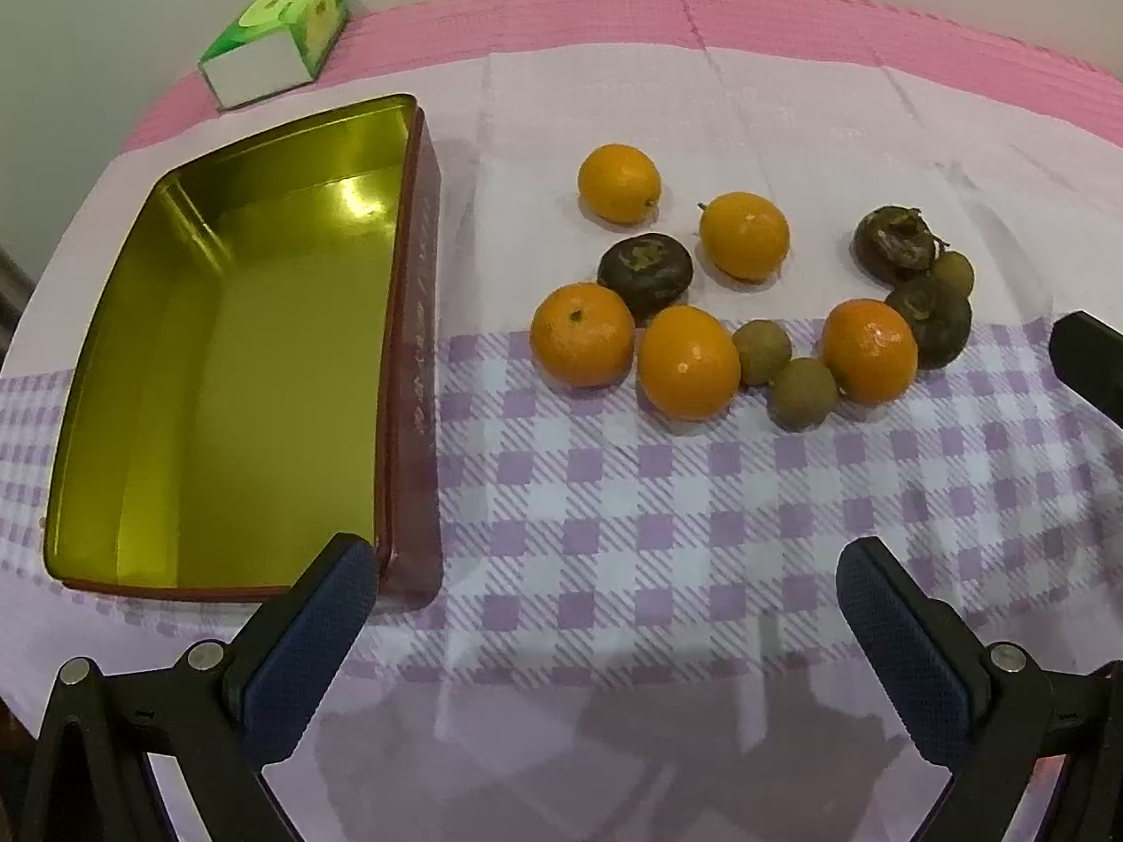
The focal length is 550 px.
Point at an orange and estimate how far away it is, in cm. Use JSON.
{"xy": [689, 361], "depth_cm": 18.1}
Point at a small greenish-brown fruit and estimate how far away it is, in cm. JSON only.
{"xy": [762, 345], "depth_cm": 19.5}
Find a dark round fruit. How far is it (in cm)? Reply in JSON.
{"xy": [935, 309], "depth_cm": 19.6}
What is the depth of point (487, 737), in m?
0.15
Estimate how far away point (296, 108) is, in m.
0.33
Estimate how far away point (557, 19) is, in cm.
36.5
